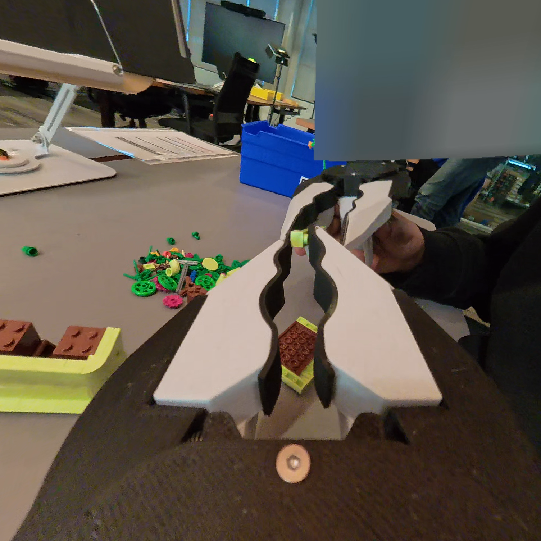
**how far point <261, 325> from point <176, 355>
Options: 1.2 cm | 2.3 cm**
2.3 cm

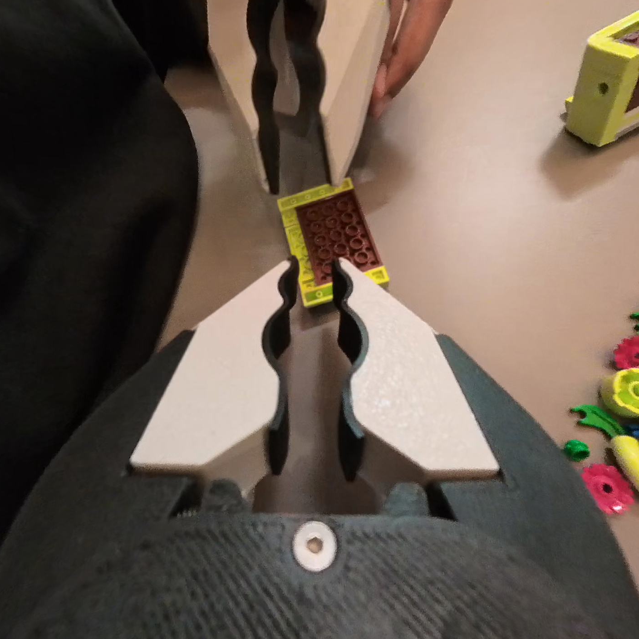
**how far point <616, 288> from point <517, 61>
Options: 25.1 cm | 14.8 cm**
14.8 cm

